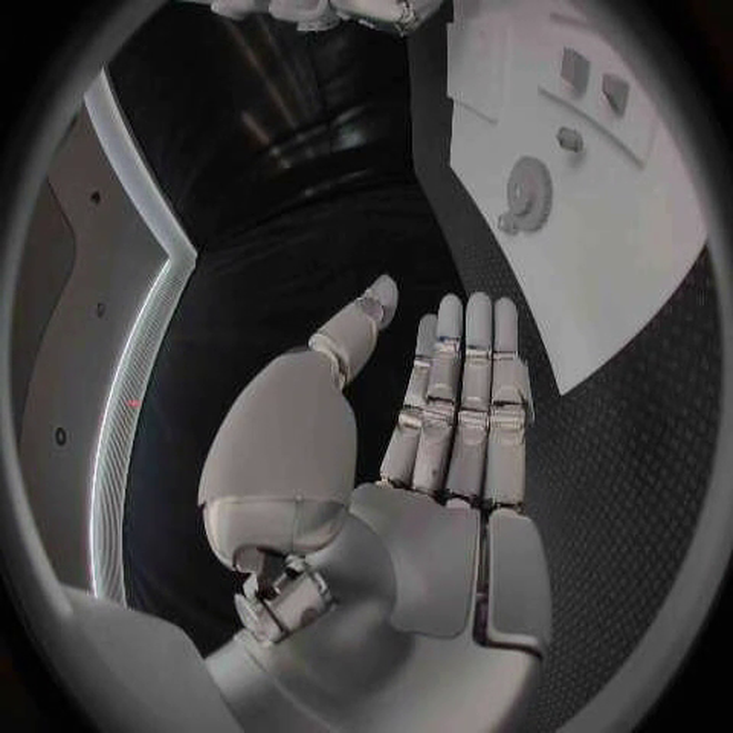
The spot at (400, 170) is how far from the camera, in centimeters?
roughly 109.1 cm
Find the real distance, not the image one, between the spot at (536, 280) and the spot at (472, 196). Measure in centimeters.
roughly 19.0 cm
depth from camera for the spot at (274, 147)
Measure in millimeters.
roughly 876 mm
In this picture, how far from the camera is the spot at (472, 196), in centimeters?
roughly 27.9 cm
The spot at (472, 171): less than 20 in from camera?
yes
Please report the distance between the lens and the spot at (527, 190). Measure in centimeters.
roughly 13.5 cm
